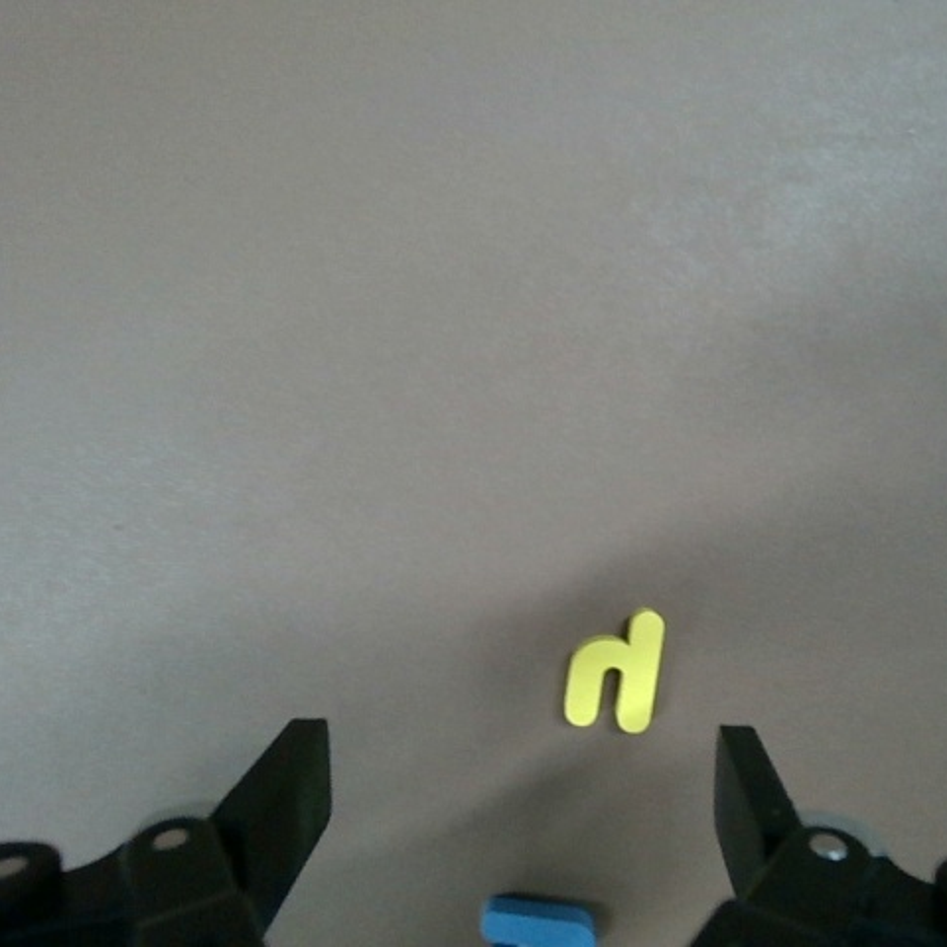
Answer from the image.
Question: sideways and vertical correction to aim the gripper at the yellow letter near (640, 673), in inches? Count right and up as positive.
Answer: (1.1, 0.3)

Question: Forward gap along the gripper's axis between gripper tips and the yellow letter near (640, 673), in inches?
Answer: 1.7

